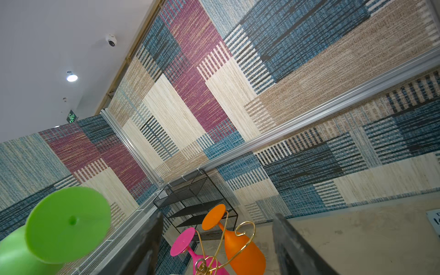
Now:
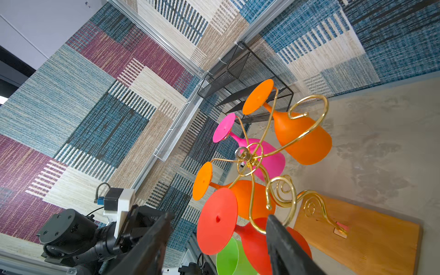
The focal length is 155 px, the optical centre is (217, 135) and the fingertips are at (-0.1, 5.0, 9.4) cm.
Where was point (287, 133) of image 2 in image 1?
[234, 250]
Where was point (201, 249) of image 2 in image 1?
out of view
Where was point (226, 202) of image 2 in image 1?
out of view
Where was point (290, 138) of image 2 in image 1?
[234, 253]
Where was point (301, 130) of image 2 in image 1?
[243, 248]
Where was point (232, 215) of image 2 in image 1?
out of view
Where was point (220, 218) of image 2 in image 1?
out of view
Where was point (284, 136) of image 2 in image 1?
[231, 253]
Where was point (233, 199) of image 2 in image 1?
out of view
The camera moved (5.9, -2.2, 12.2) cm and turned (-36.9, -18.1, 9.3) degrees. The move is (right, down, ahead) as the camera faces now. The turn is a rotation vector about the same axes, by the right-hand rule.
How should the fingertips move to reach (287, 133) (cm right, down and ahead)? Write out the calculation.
Match in image 1: (234, 250)
Lens distortion: small
With the camera's turn undone = (234, 250) rotated by (36.9, 18.1, -9.3) degrees = (288, 131)
Shift in y = 131 - 133 = -2 px, too small to triangulate
Depth ≈ 29.9 cm
Right of the camera = (x - centre x) * depth / focal length = (287 - 217) * 29.9 / 155 = 13.5 cm
Down from the camera = (y - centre y) * depth / focal length = (133 - 135) * 29.9 / 155 = -0.4 cm
Offset = (right, down, depth) - fingertips = (13.5, -0.4, 29.9) - (-0.1, 5.0, 9.4) = (13.6, -5.4, 20.5) cm
Is that point where the fingertips would close? no
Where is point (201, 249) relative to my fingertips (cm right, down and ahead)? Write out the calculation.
Match in image 1: out of view, so can't triangulate
Depth ≈ 19.0 cm
Right of the camera ≈ -2.0 cm
Down from the camera ≈ 13.1 cm
Offset = (right, down, depth) - fingertips = (-2.0, 13.1, 19.0) - (-0.1, 5.0, 9.4) = (-1.9, 8.1, 9.6) cm
Is that point where the fingertips would close? no
